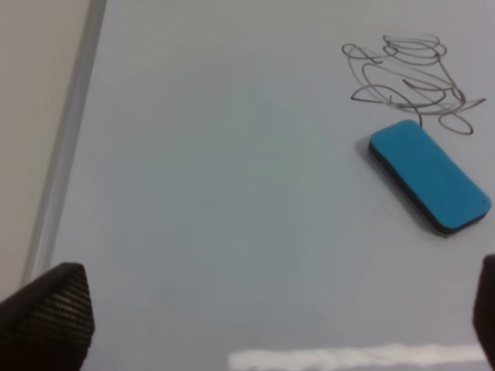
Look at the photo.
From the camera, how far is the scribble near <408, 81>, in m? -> Roughly 0.463 meters.
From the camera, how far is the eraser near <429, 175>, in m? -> Roughly 0.383 meters.
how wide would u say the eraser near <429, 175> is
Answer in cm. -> Roughly 4.9 centimeters.
